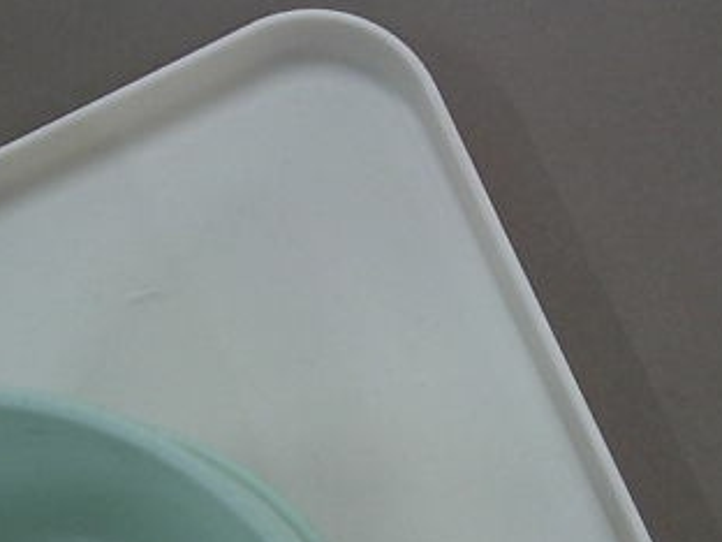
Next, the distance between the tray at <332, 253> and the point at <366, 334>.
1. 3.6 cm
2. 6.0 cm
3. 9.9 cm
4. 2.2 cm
4
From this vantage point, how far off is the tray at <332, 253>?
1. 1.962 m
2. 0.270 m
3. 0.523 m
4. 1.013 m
2
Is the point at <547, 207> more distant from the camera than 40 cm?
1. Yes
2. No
2
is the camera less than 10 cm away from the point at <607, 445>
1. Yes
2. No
2
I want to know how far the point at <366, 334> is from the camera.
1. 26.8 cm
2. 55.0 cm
1
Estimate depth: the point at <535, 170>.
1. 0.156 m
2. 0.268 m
2
